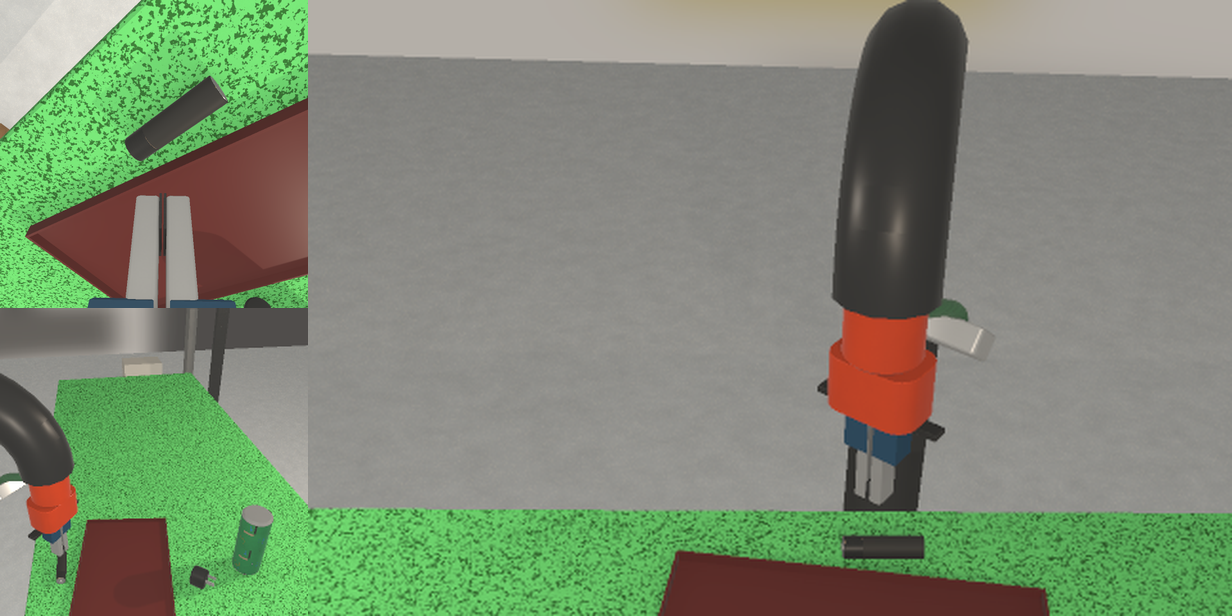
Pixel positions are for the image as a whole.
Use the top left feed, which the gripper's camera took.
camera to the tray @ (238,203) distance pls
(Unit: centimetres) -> 21.3 cm
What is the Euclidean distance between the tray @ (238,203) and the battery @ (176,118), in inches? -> 3.9 in
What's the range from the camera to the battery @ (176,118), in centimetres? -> 15.4 cm
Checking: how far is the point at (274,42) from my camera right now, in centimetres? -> 14.4 cm
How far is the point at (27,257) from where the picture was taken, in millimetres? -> 270 mm
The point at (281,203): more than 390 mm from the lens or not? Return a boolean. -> False
